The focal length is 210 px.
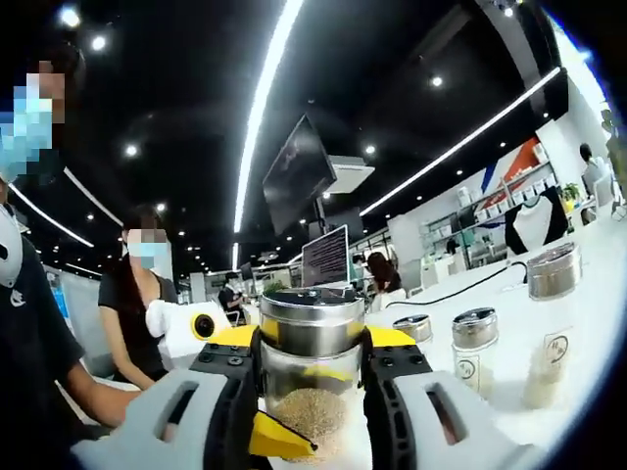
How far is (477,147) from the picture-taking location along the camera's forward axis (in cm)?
329.7

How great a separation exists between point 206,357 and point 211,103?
2.694 meters

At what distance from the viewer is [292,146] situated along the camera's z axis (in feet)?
2.880

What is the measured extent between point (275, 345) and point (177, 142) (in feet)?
10.413

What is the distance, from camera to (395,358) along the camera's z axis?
0.227 ft

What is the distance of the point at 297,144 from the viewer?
84.1cm

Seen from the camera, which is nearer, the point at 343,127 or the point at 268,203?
the point at 268,203

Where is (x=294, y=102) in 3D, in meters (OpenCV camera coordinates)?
(-0.217, -1.672, 2.231)

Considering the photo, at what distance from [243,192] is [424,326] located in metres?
3.269

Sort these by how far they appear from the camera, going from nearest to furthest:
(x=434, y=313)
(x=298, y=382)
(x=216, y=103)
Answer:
1. (x=298, y=382)
2. (x=434, y=313)
3. (x=216, y=103)

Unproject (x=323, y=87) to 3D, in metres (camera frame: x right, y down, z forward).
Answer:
(0.150, -1.800, 2.071)

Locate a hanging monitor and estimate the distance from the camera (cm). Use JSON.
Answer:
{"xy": [299, 176], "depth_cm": 87.0}

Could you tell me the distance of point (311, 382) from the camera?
0.078 m

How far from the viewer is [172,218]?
13.342 ft

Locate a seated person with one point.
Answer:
(138,314)

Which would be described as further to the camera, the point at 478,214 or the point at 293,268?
the point at 293,268

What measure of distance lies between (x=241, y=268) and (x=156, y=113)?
3588 mm

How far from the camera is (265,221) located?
5257 millimetres

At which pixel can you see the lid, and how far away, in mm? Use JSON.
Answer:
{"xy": [312, 317], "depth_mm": 82}

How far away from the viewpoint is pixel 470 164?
3.896 meters
